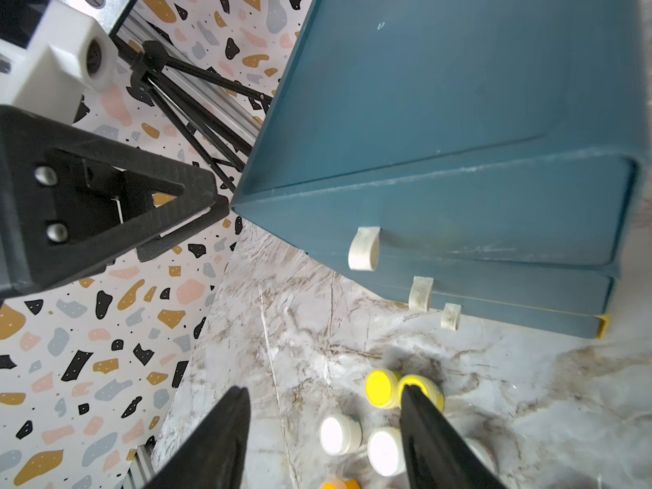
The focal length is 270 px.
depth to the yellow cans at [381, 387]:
270 mm
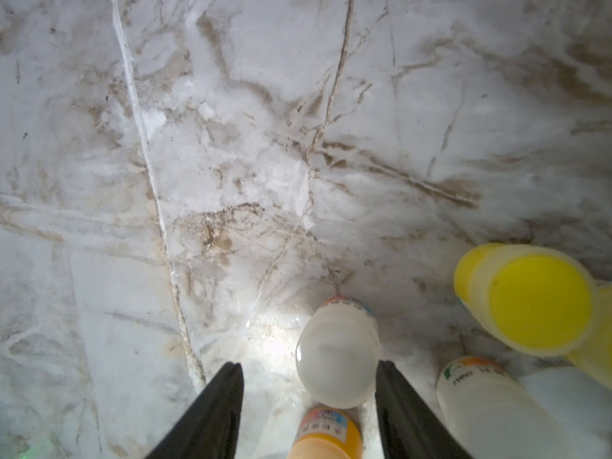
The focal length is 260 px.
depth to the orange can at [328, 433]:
116 mm
